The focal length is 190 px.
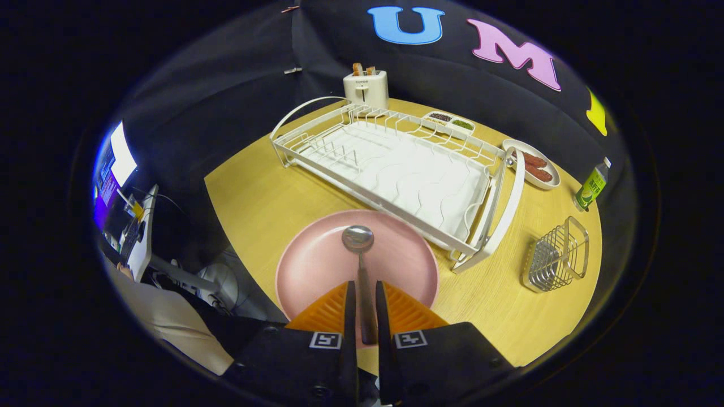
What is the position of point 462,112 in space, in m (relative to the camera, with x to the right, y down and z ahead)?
(0.375, -0.440, 0.555)

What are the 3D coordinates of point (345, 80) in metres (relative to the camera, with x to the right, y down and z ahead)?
(-0.058, -0.421, 0.395)

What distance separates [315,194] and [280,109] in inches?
30.69

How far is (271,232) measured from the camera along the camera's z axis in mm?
284

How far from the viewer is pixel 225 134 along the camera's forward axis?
607 millimetres

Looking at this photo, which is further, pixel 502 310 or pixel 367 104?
pixel 367 104

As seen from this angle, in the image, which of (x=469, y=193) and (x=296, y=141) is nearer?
(x=469, y=193)

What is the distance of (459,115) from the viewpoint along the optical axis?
1.880ft

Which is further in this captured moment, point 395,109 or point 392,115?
point 395,109

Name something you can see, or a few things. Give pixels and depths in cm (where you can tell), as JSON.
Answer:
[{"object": "metal spoon", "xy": [358, 239], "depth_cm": 23.7}, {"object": "green bottle", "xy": [592, 186]}, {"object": "pink plate", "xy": [317, 265], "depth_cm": 22.5}, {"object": "monitor", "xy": [115, 169]}, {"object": "wire basket", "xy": [556, 256]}, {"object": "white dish rack", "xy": [396, 164], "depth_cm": 34.8}]

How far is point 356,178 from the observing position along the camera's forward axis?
33.5 cm

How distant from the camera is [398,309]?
9.8 centimetres

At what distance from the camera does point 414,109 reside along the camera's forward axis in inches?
21.86

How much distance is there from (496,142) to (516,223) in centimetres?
32.3

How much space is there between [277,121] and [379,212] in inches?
35.06

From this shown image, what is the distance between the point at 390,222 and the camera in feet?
0.794

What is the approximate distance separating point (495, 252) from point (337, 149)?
15.72 inches

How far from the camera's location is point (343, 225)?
254 millimetres
